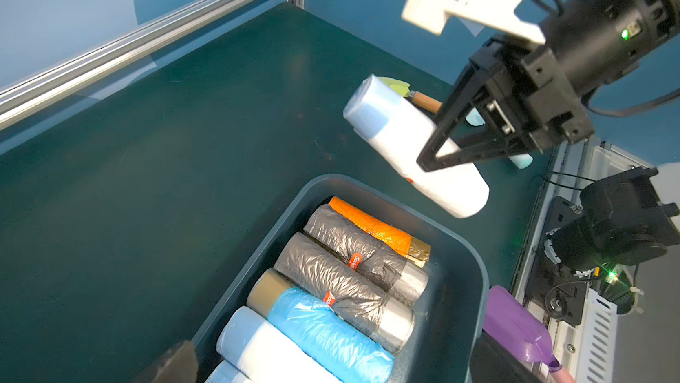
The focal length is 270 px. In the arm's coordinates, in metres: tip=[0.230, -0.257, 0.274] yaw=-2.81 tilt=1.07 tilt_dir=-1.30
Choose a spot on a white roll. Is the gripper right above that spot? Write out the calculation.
White roll: at (252, 344)
Going straight down, the gripper lands at: (311, 372)
Offset right in the image ~ -0.055 m
Offset up in the image ~ 0.020 m
Image right, in the arm's axes = (cos(yaw), sin(yaw)) = (cos(-2.81), sin(-2.81)) = (-0.946, -0.326)
Image up, in the arm's axes = (-sin(yaw), cos(yaw)) = (0.326, -0.946)
Move = offset right * image right + offset up * image up = -0.055 * (-0.946, -0.326) + 0.020 * (0.326, -0.946) = (0.059, -0.001) m
Goal = tip + move = (0.230, -0.257) + (0.059, -0.001) = (0.289, -0.258) m
Length of the move = sqrt(0.059**2 + (-0.001)**2) = 0.059 m
Lined up (within 0.02 m)? 0.059 >= 0.02, so no
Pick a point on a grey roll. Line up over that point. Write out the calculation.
Grey roll: at (374, 312)
Going straight down, the gripper lands at: (311, 372)
Offset right in the image ~ 0.060 m
Offset up in the image ~ 0.046 m
Image right, in the arm's axes = (cos(yaw), sin(yaw)) = (cos(-2.81), sin(-2.81)) = (-0.946, -0.326)
Image up, in the arm's axes = (-sin(yaw), cos(yaw)) = (0.326, -0.946)
Move = offset right * image right + offset up * image up = 0.060 * (-0.946, -0.326) + 0.046 * (0.326, -0.946) = (-0.042, -0.063) m
Goal = tip + move = (0.230, -0.257) + (-0.042, -0.063) = (0.188, -0.320) m
Length of the move = sqrt((-0.042)**2 + (-0.063)**2) = 0.076 m
Lined up already (within 0.02 m)? 0.076 >= 0.02, so no
